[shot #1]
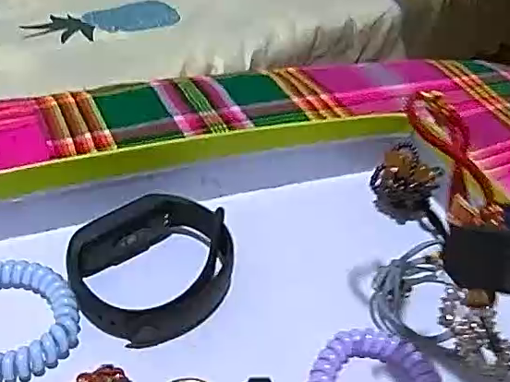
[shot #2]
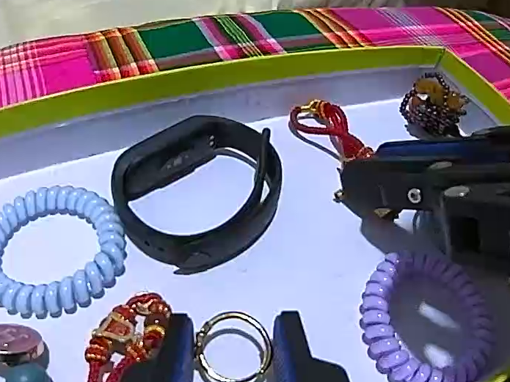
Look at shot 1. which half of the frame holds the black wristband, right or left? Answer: left
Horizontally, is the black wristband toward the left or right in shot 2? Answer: left
